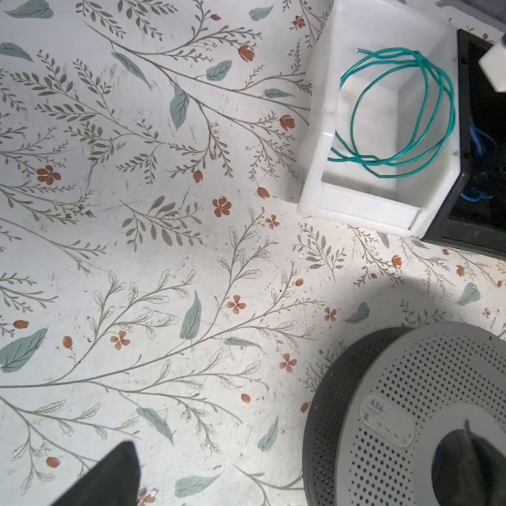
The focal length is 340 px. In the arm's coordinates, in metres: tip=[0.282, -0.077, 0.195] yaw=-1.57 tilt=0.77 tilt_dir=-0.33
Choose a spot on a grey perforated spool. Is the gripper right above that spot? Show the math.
Grey perforated spool: pixel (447, 376)
Where the gripper would land: (223, 396)
Error right in the picture ≈ 0.154 m
Error up in the picture ≈ 0.014 m
Picture right, in the arm's axes = (cos(yaw), sin(yaw)) = (cos(-1.57), sin(-1.57)) = (0.001, -1.000)
Picture up, in the arm's axes = (-sin(yaw), cos(yaw)) = (1.000, 0.001)
Move = error right × picture right + error up × picture up = 0.154 × (0.001, -1.000) + 0.014 × (1.000, 0.001) = (0.014, -0.154) m
Target = tip + move = (0.282, -0.077) + (0.014, -0.154) = (0.296, -0.231) m
Length of the move = √(0.014² + (-0.154)²) = 0.155 m
Lined up (within 0.02 m)? 0.155 ≥ 0.02, so no
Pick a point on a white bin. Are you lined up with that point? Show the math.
White bin: pixel (393, 207)
Where the gripper would land: (223, 396)
Error right in the picture ≈ 0.131 m
Error up in the picture ≈ 0.144 m
Picture right, in the arm's axes = (cos(yaw), sin(yaw)) = (cos(-1.57), sin(-1.57)) = (0.001, -1.000)
Picture up, in the arm's axes = (-sin(yaw), cos(yaw)) = (1.000, 0.001)
Move = error right × picture right + error up × picture up = 0.131 × (0.001, -1.000) + 0.144 × (1.000, 0.001) = (0.144, -0.131) m
Target = tip + move = (0.282, -0.077) + (0.144, -0.131) = (0.426, -0.208) m
Length of the move = √(0.144² + (-0.131)²) = 0.195 m
Lined up (within 0.02 m)? 0.195 ≥ 0.02, so no
